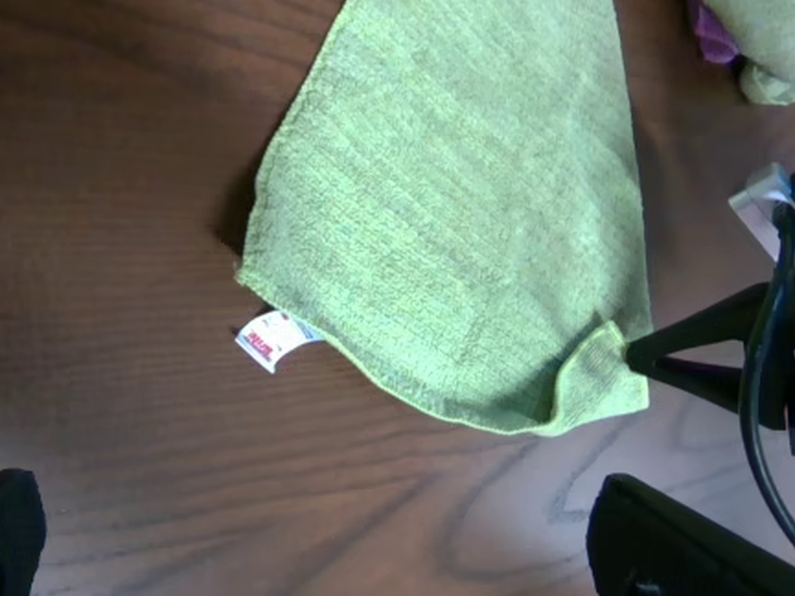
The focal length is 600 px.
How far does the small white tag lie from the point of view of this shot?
Roughly 25.5 centimeters.

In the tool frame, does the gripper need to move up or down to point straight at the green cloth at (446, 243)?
Move down.

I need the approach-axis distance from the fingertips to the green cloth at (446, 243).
Estimated 21.6 centimeters.

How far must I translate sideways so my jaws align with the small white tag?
Close to 1.4 centimeters left.

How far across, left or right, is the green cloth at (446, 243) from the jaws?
For the green cloth at (446, 243): 7.0 centimeters right.

